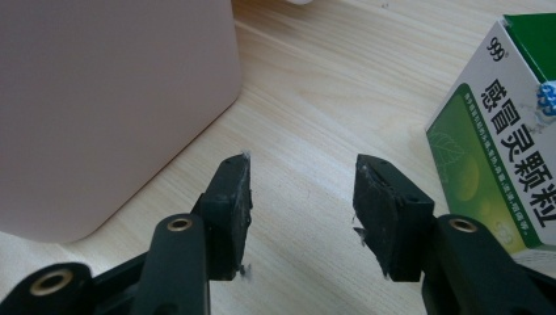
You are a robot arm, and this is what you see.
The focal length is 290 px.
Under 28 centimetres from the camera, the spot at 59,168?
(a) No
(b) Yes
b
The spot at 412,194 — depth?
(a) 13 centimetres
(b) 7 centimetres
b
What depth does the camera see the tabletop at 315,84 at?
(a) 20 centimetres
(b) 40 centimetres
a
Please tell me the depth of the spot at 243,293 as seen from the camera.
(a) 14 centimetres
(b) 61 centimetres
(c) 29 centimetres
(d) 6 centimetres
a
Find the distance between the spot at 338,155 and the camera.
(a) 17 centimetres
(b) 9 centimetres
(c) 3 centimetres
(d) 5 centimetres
a
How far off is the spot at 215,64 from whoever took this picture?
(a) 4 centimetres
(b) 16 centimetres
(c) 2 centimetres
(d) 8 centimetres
b
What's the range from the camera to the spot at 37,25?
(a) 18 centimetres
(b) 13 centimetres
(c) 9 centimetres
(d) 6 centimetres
c
